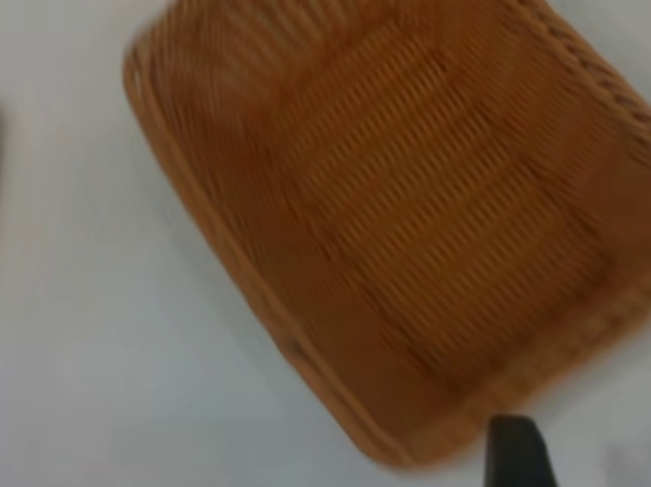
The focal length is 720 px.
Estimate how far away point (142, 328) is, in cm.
48.1
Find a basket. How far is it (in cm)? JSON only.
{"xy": [426, 222], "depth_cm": 43.1}
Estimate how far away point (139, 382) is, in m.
0.472
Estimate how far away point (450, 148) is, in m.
0.438
